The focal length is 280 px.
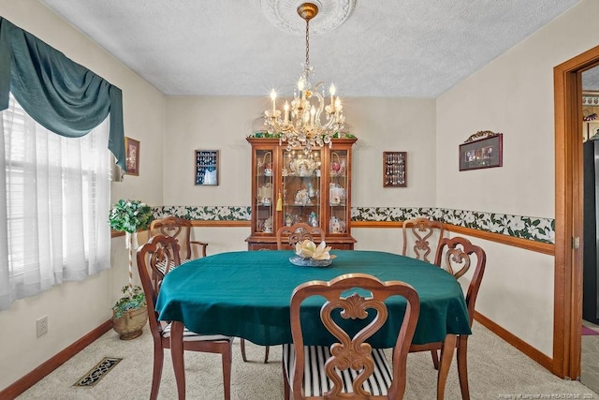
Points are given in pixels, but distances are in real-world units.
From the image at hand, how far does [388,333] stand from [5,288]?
2.22 m

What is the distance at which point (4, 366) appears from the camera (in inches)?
68.1

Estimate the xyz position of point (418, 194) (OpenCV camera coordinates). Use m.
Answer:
(1.62, -0.08, 3.77)

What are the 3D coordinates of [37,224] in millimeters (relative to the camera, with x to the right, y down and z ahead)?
(-1796, 167, 1913)

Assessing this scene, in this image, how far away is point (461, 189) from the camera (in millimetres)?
3275

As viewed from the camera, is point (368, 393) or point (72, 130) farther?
point (72, 130)

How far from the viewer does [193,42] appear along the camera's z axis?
95.7 inches

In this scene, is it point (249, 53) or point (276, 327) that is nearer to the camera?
point (276, 327)

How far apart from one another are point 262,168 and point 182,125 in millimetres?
1279

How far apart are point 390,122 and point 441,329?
297 centimetres

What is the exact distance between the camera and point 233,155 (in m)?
3.76

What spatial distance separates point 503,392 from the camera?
74.7 inches

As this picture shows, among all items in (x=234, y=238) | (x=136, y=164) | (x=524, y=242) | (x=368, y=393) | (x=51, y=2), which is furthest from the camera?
(x=234, y=238)

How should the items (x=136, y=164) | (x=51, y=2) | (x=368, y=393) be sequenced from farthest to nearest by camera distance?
(x=136, y=164) → (x=51, y=2) → (x=368, y=393)

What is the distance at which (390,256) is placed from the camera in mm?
2279

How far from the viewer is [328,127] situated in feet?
6.76

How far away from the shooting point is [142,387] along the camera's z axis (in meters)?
1.91

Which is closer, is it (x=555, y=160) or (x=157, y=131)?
(x=555, y=160)

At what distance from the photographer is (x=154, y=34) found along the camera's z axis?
2.31m

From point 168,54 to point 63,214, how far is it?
168 centimetres

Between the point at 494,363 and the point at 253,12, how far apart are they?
326 cm

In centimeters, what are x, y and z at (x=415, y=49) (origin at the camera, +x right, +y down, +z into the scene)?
(104, -136, 252)

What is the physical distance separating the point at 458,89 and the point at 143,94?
146 inches
